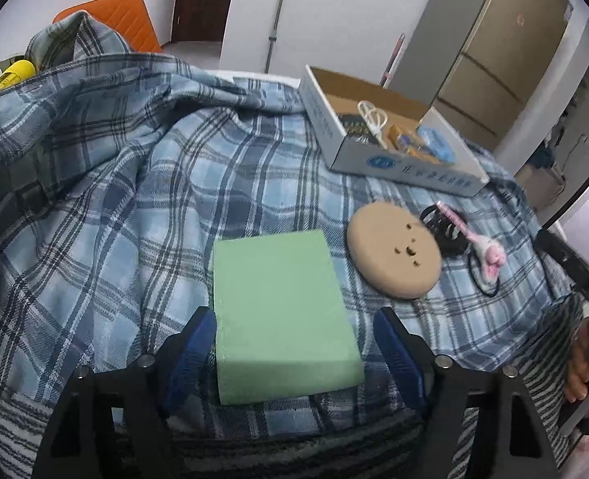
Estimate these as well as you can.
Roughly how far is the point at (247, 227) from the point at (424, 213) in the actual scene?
0.156 m
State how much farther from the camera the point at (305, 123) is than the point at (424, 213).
0.065 m
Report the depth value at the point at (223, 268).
0.136 m
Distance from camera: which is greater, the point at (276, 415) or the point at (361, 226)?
The point at (361, 226)
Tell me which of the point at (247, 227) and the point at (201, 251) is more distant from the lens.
The point at (247, 227)
